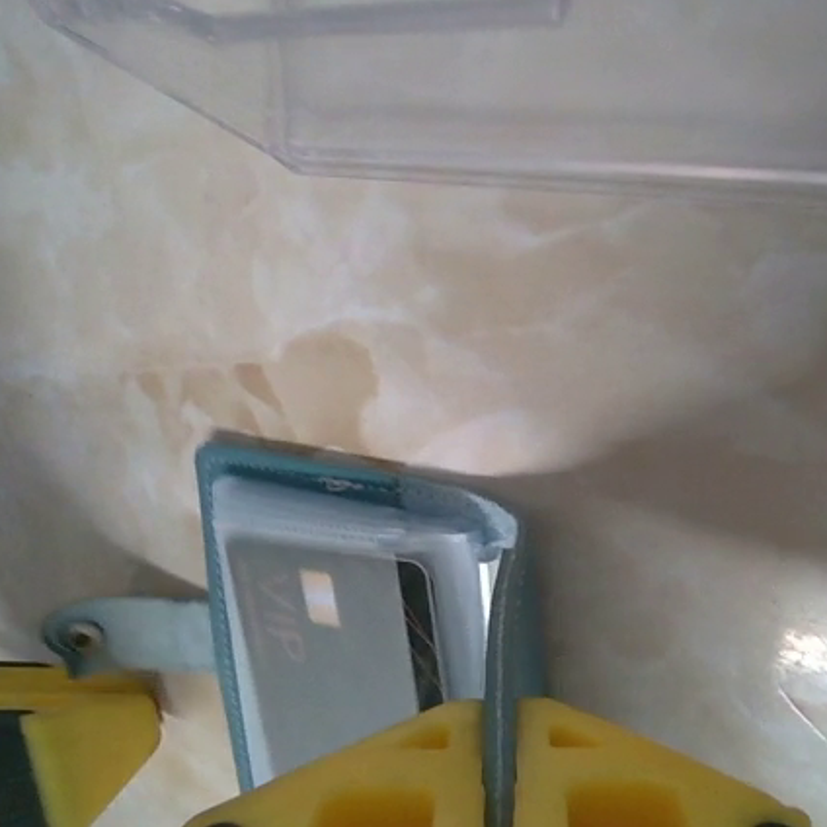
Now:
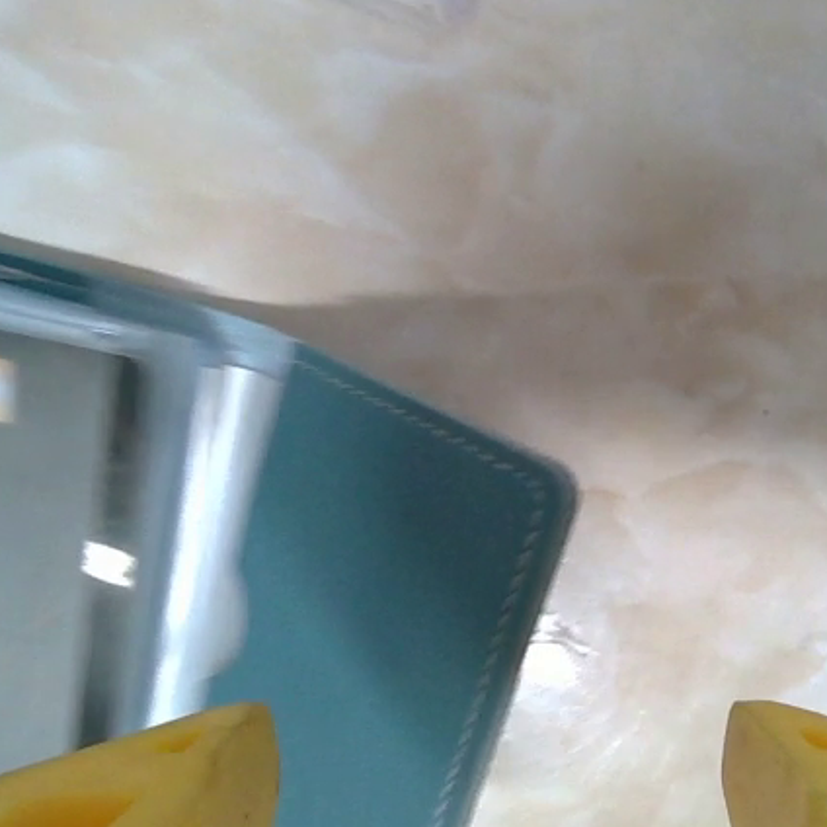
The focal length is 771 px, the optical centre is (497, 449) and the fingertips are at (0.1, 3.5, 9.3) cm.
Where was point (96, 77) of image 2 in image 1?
[512, 343]
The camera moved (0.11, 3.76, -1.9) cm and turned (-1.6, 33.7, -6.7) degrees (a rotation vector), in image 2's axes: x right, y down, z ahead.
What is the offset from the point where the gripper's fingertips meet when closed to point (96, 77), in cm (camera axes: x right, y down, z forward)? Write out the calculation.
Match in image 1: (512, 343)
Lens distortion: small
Corrected for the turn = (512, 343) rotated by (1.6, -33.7, 6.7) degrees = (22, 272)
Parallax in y = 272 - 77 = 195 px
Pixels from centre = 272 - 449 = -177 px
Depth = (focal length · move down - pixels from centre · move ahead) / parallax = (771 · 3.76 - (-177) · (-1.9)) / 195 = (2898.96 - 336.3) / 195 = 2562.66 / 195 = 13.1 cm
Right of the camera = (x - centre x) · depth / focal length = (96 - 497) · 13.1 / 771 = -6.8 cm
Down from the camera = (y - centre y) · depth / focal length = (77 - 449) · 13.1 / 771 = -6.3 cm
Offset = (right, down, depth) - fingertips = (-6.8, -6.3, 13.1) - (0.1, 3.5, 9.3) = (-6.9, -9.8, 3.8) cm
Between the fingers? no
